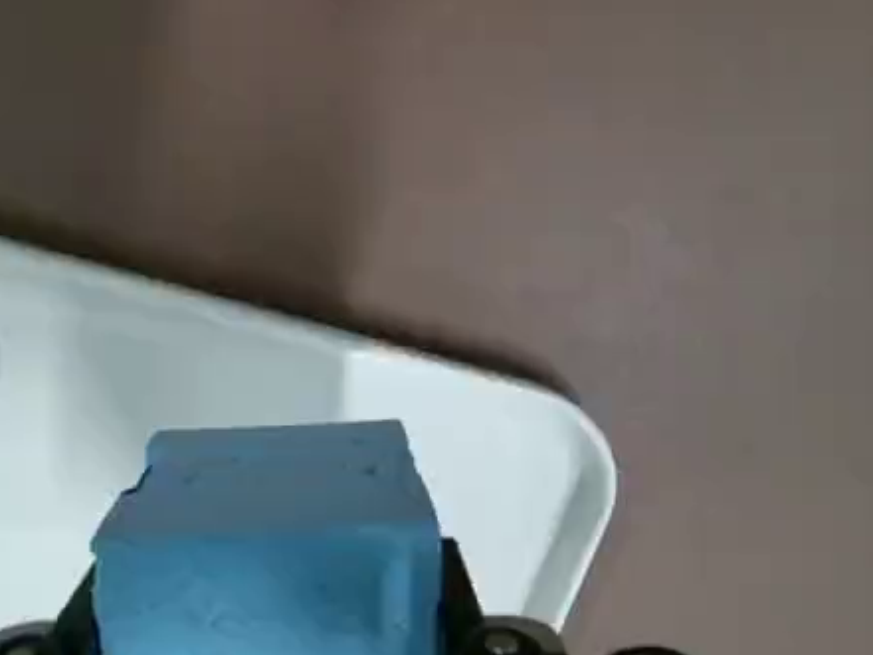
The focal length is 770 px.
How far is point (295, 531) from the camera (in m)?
0.118
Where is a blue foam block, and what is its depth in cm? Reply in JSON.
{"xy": [268, 590], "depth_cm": 11.8}
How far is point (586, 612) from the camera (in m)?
0.238
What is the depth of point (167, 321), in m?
0.215
